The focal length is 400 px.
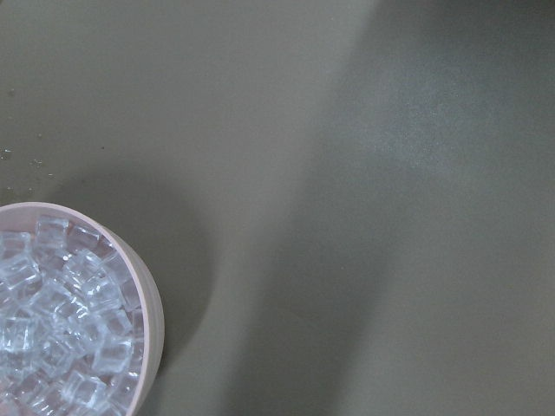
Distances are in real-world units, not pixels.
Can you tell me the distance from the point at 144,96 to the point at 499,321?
384 mm

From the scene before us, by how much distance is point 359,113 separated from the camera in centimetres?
36.8

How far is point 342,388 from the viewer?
333 millimetres

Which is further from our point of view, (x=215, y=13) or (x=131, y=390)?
(x=215, y=13)

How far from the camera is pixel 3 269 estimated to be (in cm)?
32.7

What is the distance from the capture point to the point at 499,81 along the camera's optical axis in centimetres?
35.2

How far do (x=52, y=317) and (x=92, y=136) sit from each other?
18.4 cm

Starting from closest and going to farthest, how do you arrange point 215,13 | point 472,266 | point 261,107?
point 472,266
point 261,107
point 215,13

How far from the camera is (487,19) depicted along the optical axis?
36.2 centimetres

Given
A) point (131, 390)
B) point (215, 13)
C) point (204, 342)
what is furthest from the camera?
point (215, 13)

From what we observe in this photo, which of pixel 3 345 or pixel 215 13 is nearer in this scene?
pixel 3 345

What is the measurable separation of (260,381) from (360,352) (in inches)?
3.51

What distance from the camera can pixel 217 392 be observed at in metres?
0.35

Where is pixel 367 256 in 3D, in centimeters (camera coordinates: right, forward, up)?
(7.7, 34.7, -4.3)

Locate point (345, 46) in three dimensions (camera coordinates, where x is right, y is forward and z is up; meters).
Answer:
(0.064, 0.381, 0.152)

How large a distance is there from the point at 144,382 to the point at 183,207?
0.16 metres

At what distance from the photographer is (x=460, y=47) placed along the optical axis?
36.2 cm

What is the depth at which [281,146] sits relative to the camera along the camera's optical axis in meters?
0.38

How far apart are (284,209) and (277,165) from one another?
4.1 centimetres

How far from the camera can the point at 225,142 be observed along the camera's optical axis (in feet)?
1.26

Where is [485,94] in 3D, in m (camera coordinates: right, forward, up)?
(0.182, 0.352, 0.099)

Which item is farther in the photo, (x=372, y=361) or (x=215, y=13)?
(x=215, y=13)

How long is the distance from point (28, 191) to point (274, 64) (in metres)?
0.28
